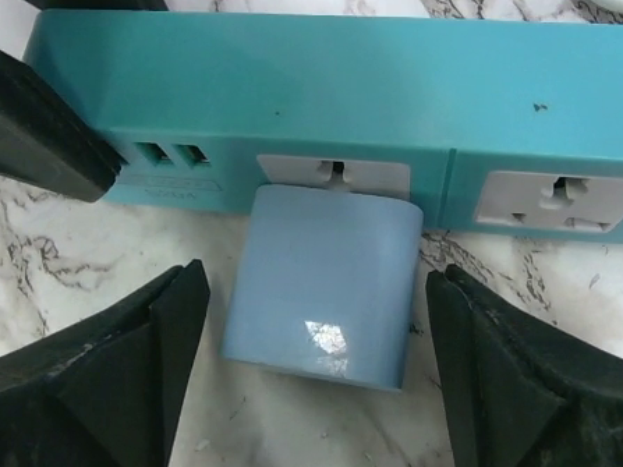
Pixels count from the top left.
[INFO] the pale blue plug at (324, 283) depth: 11.8 centimeters
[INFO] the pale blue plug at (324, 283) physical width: 3.9 centimeters
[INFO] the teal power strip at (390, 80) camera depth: 11.1 centimeters
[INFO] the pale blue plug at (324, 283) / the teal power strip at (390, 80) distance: 4.5 centimeters
